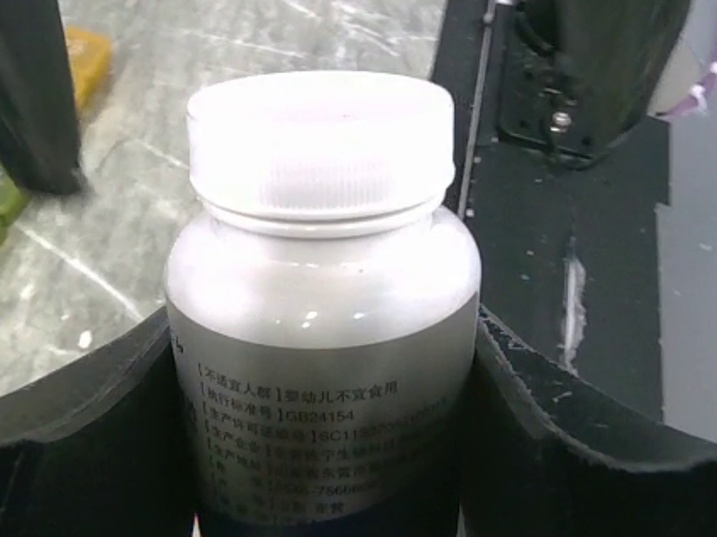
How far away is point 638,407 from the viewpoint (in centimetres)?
34.0

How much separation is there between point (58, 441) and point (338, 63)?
36.7cm

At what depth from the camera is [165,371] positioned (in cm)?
10.5

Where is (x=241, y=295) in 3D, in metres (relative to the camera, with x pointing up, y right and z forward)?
(-0.003, -0.015, 0.088)

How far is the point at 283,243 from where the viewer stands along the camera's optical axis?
8.6 centimetres

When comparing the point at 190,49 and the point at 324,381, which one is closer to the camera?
the point at 324,381

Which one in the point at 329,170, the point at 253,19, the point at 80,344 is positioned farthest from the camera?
the point at 253,19

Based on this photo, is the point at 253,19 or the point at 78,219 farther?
the point at 253,19

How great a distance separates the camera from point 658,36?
3.51 inches

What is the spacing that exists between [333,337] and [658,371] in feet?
1.02

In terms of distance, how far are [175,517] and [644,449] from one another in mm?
79

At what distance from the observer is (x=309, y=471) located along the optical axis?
95 millimetres

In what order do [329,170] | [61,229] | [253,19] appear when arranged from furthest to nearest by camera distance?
[253,19], [61,229], [329,170]

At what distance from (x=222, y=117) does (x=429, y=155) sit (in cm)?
2.7

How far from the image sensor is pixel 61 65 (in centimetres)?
9.2

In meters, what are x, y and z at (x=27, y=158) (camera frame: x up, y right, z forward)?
(0.014, -0.042, 0.084)

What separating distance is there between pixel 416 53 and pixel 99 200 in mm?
215

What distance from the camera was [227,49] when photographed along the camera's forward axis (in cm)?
39.8

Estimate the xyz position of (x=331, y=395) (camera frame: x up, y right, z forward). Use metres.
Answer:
(-0.017, -0.004, 0.089)

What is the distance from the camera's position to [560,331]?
13.83 inches

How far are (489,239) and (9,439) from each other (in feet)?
1.06

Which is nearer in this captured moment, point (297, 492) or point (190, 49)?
point (297, 492)

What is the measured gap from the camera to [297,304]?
0.09 metres
